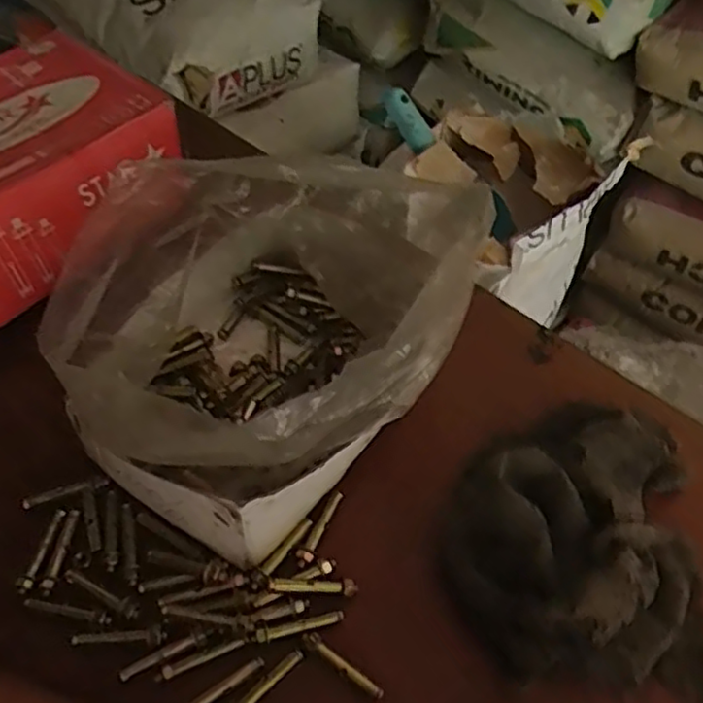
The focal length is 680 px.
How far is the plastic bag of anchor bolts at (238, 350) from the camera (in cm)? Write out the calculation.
Endpoints: (39, 328), (460, 328)
Physical span ≈ 23.6 cm
Span in the image = 460 - 39 = 421 px
Distance from the camera = focal length × physical span / span in the image = 680 × 23.6 / 421 = 38.1 cm
